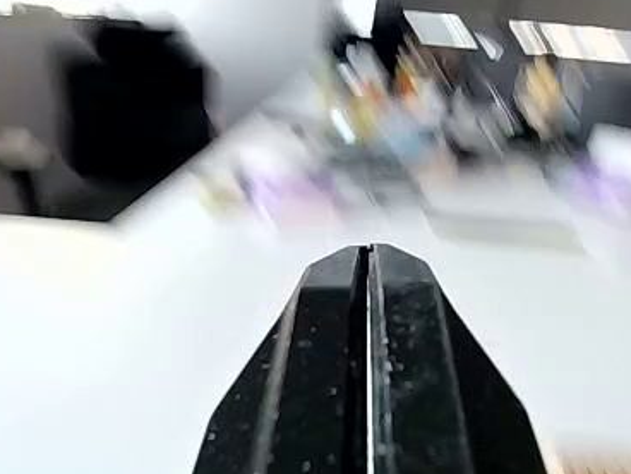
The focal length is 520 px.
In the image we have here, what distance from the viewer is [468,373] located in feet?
0.206

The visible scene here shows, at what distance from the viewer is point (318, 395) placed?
0.202ft

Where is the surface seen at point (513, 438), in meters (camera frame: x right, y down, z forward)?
(0.022, 0.023, 0.057)

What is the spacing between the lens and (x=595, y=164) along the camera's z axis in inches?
33.63

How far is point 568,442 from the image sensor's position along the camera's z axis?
0.364 metres

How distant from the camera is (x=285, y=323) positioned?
7.3 cm

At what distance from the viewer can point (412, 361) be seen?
0.064 m

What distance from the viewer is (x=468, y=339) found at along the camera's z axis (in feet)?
0.219

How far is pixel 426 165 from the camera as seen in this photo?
3.148ft

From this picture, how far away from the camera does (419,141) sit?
1.000 m

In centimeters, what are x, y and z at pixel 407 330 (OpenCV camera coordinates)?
(1.2, 1.2, 6.8)
